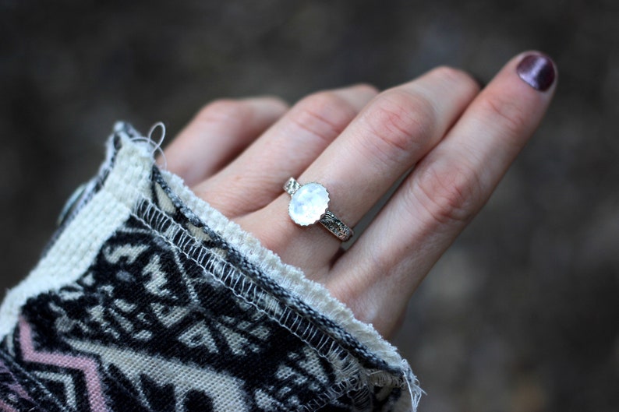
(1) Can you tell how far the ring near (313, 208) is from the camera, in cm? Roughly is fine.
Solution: That's 20cm.
